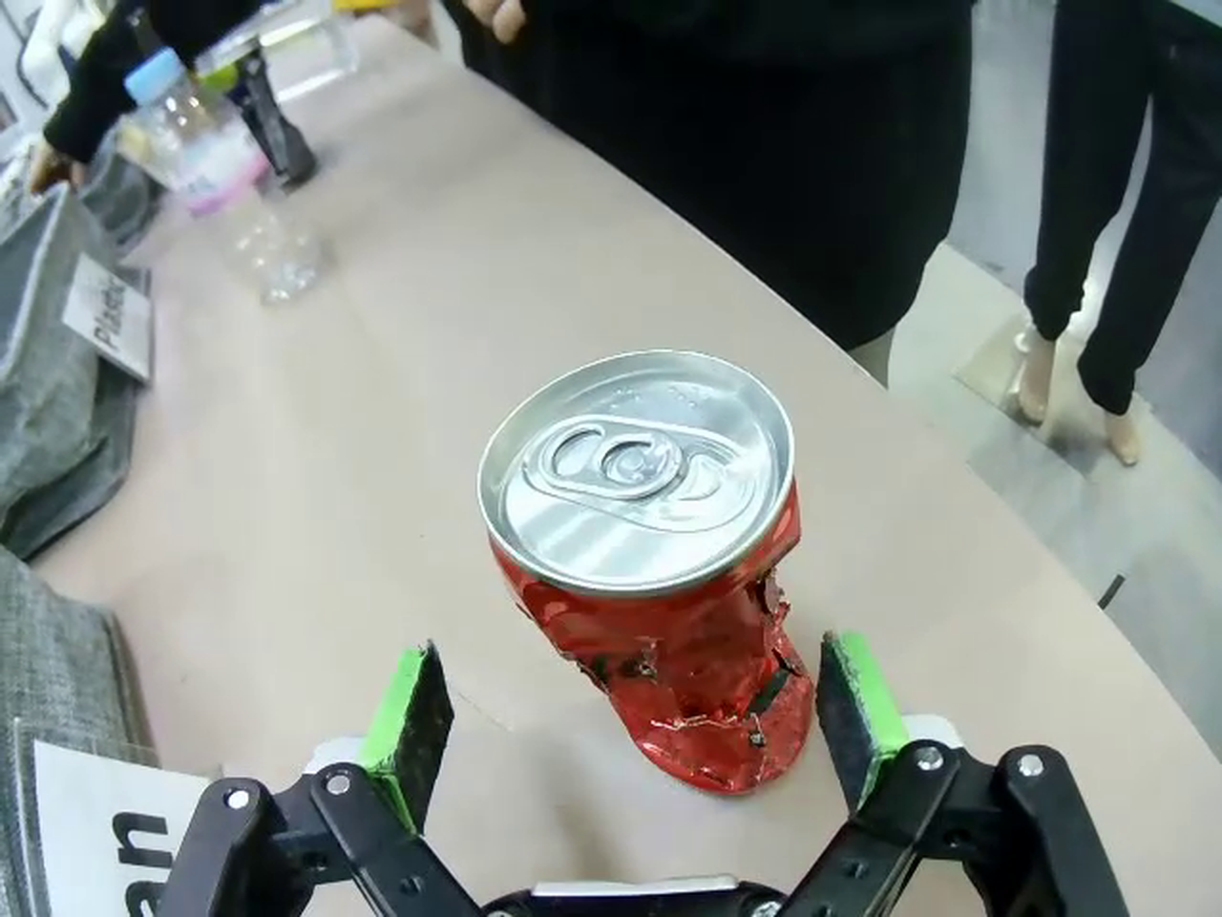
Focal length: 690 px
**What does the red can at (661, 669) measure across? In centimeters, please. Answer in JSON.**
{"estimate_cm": 4.3}

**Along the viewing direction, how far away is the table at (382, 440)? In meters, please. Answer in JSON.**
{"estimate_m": 0.304}

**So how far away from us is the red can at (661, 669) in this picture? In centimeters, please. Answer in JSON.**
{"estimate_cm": 13.0}

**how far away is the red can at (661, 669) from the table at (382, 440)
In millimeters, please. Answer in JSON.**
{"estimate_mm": 214}

